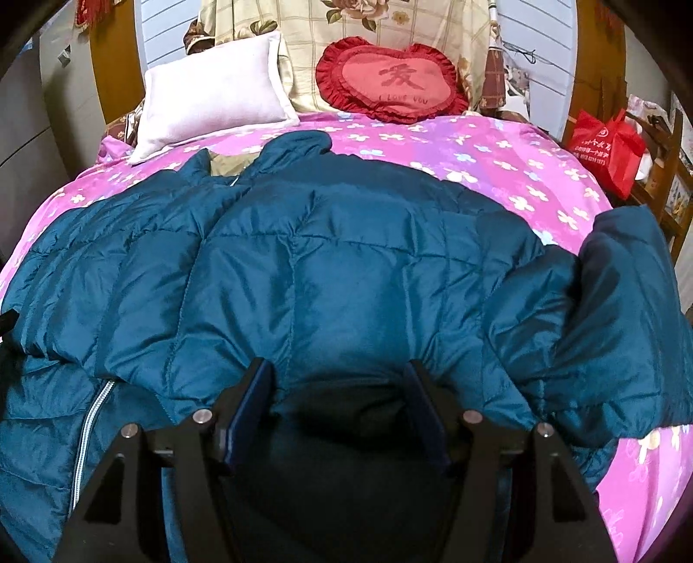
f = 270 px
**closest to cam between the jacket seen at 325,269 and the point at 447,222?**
The jacket seen at 325,269.

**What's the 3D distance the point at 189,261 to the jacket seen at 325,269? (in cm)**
Approximately 8.0 centimetres.

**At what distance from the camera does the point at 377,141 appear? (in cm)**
Approximately 37.5 centimetres.

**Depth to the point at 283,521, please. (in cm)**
Approximately 7.0 centimetres.

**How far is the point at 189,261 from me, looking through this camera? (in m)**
Approximately 0.136 metres.

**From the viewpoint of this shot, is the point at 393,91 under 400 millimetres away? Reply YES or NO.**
NO.

